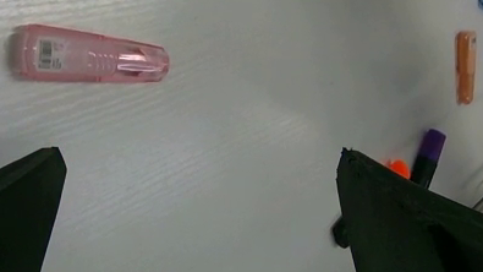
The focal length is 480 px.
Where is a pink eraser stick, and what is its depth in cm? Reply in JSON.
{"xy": [48, 54], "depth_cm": 22.7}
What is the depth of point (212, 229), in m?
0.327
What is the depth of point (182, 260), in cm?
31.3
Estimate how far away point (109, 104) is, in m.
0.266
